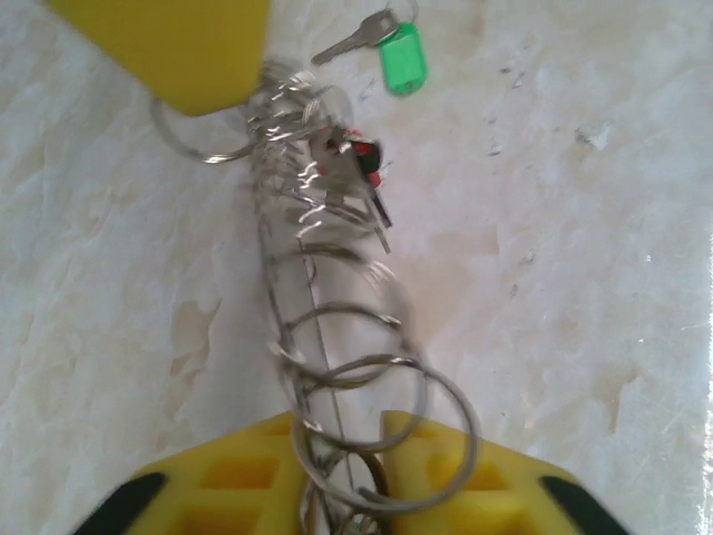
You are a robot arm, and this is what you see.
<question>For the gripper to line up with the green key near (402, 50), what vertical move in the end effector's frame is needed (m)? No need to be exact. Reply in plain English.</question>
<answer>The TCP, moving up or down in the tool frame to center on the green key near (402, 50), needs to go 0.08 m up.</answer>
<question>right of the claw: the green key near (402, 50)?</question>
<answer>Yes.</answer>
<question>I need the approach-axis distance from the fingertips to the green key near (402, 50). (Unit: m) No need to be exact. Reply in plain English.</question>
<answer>Moving straight along its axis, the tool tip reaches the level of the green key near (402, 50) after 0.19 m.</answer>
